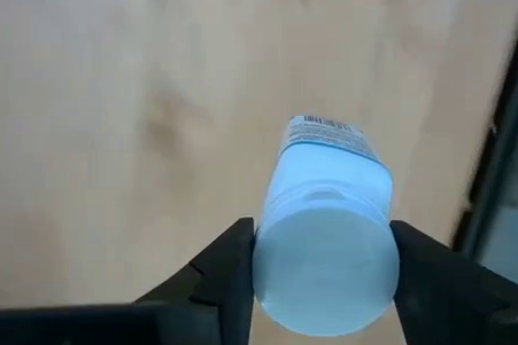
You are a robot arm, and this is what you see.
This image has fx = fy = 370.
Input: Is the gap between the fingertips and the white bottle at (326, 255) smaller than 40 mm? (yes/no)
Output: Yes.
